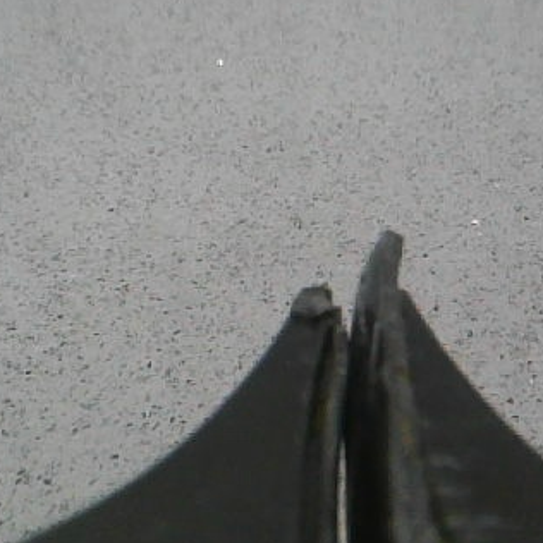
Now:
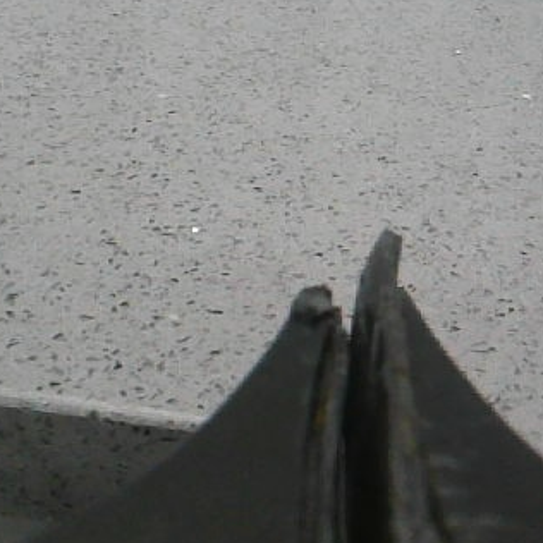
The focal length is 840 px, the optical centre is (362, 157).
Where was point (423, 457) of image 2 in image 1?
on the gripper
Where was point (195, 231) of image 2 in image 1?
hidden
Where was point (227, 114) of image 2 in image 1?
[222, 316]
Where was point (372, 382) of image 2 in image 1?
on the gripper
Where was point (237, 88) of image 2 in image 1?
[227, 278]
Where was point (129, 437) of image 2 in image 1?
out of view
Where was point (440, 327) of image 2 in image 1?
hidden
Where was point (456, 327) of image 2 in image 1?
hidden
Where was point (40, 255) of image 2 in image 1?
hidden
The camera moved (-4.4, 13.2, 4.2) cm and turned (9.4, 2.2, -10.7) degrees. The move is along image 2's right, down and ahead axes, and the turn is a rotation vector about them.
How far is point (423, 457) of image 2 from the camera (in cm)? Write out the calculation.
Same point in image 1: it moves with the camera, so can't triangulate
Estimated depth ≈ 7.5 cm
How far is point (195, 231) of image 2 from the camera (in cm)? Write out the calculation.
Same point in image 1: hidden, so can't triangulate
Estimated depth ≈ 24.7 cm
